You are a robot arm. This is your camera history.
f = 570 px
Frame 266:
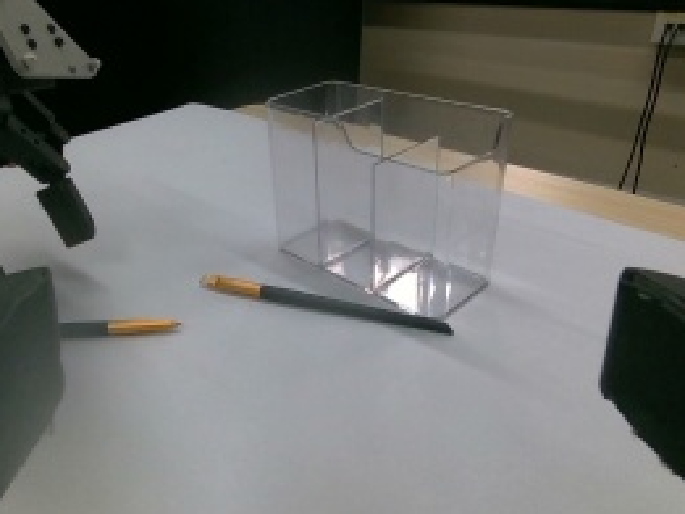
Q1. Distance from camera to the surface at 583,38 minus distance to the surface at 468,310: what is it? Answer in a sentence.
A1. The surface at 583,38 is 1.086 m farther back.

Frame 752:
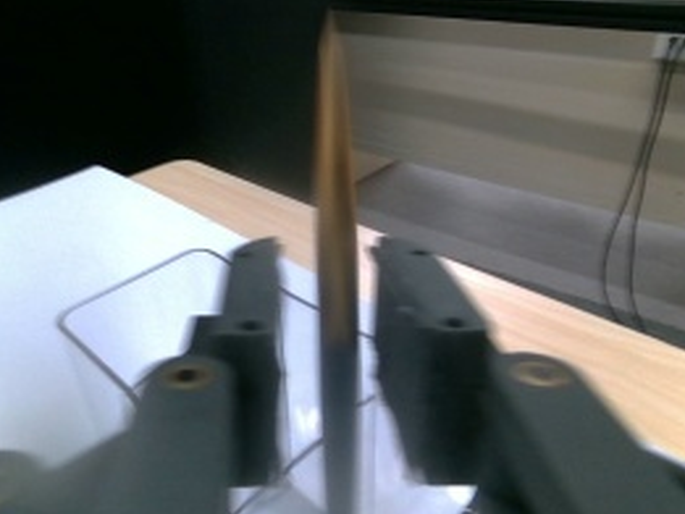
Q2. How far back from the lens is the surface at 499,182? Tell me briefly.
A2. 1.504 m.

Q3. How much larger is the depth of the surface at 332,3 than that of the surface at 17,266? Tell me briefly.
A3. Around 0.789 m, I think.

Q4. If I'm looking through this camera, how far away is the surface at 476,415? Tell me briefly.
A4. Roughly 0.081 m from the viewpoint.

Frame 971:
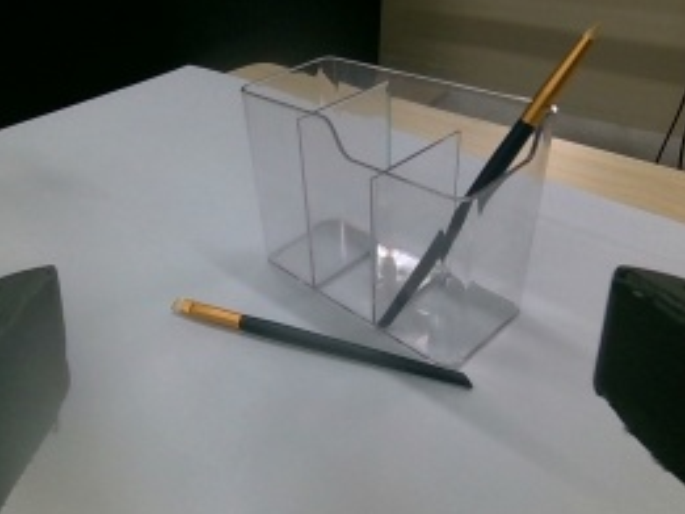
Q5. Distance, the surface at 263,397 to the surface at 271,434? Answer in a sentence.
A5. They're about 0.020 m apart.

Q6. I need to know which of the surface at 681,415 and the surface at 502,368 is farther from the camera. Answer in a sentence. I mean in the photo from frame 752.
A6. The farther one is the surface at 681,415.

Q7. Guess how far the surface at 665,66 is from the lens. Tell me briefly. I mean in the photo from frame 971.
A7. Somewhere near 1.314 m.

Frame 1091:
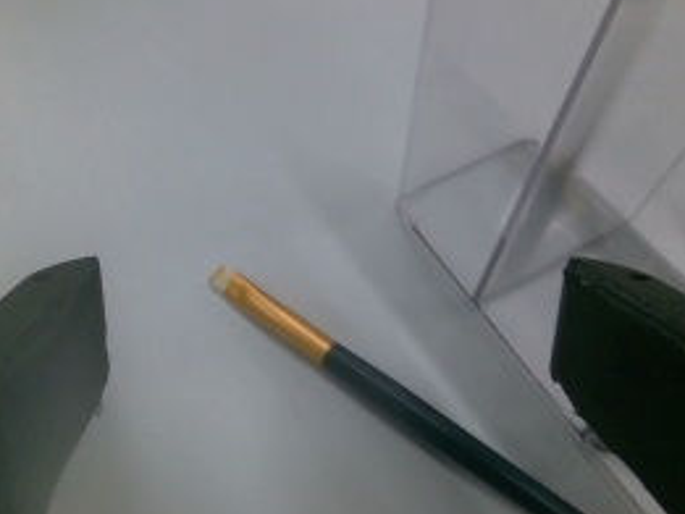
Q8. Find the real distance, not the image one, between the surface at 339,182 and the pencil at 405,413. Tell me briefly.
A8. approx 0.079 m

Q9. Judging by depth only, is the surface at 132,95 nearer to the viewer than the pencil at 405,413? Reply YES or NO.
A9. NO

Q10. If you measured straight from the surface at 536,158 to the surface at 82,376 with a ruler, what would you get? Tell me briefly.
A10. About 0.090 m.

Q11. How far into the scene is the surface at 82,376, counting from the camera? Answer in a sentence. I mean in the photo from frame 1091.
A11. I'd say 0.086 m.

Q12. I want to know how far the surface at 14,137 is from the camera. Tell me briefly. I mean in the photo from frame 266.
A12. 0.291 m from the camera.

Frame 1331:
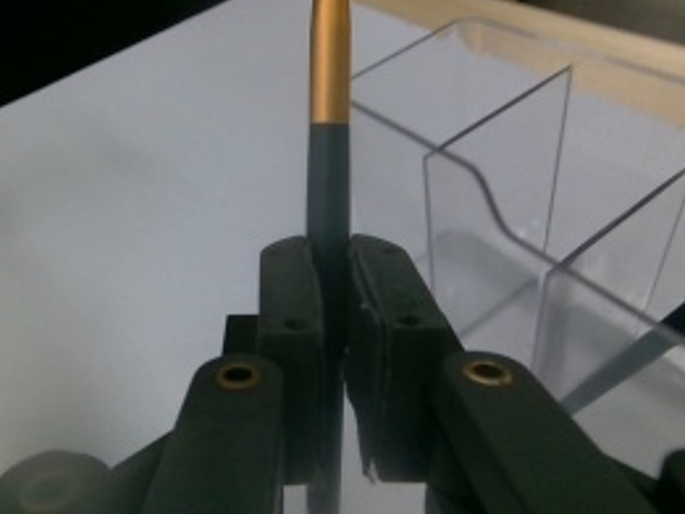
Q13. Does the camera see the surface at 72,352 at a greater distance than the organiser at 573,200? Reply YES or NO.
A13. YES

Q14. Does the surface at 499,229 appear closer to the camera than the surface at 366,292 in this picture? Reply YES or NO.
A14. NO

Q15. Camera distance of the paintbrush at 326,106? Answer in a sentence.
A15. That's 0.085 m.

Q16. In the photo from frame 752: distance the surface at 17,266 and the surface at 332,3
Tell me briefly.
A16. About 0.976 m.

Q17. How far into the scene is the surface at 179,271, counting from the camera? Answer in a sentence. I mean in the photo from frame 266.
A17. It's about 0.359 m away.

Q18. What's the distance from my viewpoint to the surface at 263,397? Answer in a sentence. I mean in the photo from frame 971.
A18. That's 0.241 m.

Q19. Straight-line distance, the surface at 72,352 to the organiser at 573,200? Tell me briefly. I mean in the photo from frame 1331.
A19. About 0.218 m, straight-line.

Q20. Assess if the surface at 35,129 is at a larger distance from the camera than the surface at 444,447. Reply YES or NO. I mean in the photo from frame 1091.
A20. YES

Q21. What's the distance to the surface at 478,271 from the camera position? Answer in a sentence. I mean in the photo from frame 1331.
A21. The depth is 0.165 m.

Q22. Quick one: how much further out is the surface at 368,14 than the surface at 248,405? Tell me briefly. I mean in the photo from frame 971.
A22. 1.106 m farther.

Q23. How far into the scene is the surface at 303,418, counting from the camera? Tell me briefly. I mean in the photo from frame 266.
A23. 0.251 m, roughly.

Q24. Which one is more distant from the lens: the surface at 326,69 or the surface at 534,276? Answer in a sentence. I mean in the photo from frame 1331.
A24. The surface at 534,276 sits farther back.

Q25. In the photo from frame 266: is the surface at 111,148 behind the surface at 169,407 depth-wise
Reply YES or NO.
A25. YES

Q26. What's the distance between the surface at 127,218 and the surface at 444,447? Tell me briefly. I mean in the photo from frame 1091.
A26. About 0.115 m.

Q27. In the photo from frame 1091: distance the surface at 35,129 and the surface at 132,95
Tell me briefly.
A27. About 0.038 m, straight-line.

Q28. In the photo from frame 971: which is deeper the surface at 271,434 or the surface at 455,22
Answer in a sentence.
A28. My answer is the surface at 455,22.

